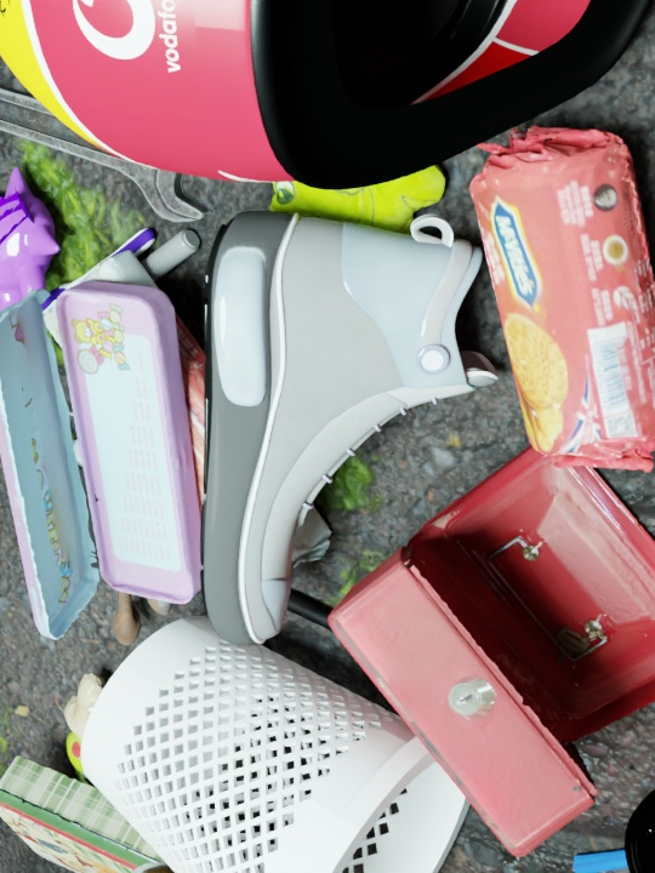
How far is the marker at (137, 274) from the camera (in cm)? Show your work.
Edge pixels: (47, 330), (193, 230)
True size across the line of sight ≈ 11.4 cm
Apparent size = sqrt((193 - 47)^2 + (330 - 230)^2) = 177 px
Focal length ≈ 1110 px
Distance from the camera = focal length * true size / apparent size = 1110 * 11.4 / 177 = 71.5 cm
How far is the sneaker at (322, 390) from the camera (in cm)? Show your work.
Edge pixels: (256, 211), (256, 644)
True size across the line of sight ≈ 24.3 cm
Apparent size = 644 - 211 = 433 px
Distance from the camera = focal length * true size / apparent size = 1110 * 24.3 / 433 = 62.3 cm
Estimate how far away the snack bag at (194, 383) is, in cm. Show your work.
Edge pixels: (150, 237), (298, 566)
True size across the line of sight ≈ 23.0 cm
Apparent size = sqrt((298 - 150)^2 + (566 - 237)^2) = 361 px
Distance from the camera = focal length * true size / apparent size = 1110 * 23.0 / 361 = 70.7 cm
